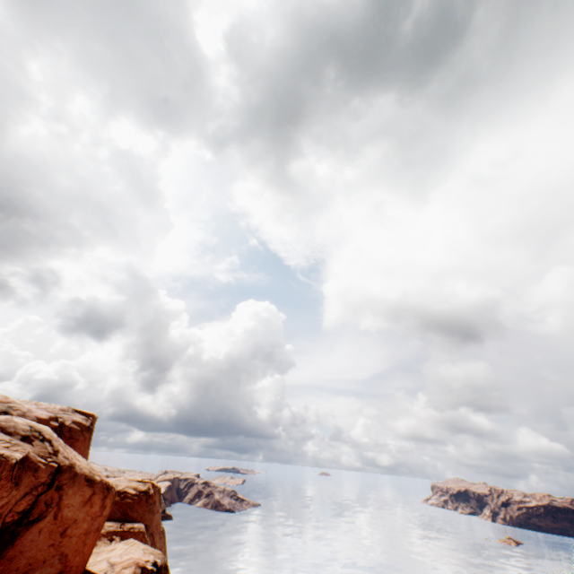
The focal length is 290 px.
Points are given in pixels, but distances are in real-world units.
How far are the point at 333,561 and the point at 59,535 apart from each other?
82.3 m

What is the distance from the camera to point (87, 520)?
25781 mm

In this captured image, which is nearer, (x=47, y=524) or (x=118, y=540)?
(x=47, y=524)

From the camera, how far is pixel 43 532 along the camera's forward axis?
22.6 m

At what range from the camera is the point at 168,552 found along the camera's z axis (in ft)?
243

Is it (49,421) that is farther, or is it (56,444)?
(49,421)

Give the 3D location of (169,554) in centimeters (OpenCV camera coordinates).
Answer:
(-3002, 6815, 7306)

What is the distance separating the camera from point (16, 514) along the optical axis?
20.6 meters

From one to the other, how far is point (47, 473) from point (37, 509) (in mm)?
2755

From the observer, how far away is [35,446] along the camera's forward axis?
78.9 feet

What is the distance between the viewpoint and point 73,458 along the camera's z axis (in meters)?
26.6

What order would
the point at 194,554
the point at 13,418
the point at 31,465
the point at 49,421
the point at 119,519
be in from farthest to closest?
the point at 194,554
the point at 119,519
the point at 49,421
the point at 13,418
the point at 31,465

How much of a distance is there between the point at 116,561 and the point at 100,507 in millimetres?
5421

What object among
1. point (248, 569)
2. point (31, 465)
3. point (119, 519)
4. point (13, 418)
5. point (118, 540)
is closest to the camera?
point (31, 465)

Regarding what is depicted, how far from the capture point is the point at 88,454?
37.2m

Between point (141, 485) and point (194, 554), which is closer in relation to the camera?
point (141, 485)

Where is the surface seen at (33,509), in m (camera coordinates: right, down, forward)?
(-19.75, 17.38, 22.38)

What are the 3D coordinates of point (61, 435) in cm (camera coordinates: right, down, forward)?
(-2445, 1609, 3111)

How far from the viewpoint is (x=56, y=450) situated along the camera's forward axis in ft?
84.0

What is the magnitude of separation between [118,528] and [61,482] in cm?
2079

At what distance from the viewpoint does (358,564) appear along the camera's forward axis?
77062mm

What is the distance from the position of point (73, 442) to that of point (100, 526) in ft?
31.6

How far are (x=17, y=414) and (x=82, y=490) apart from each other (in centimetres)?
987
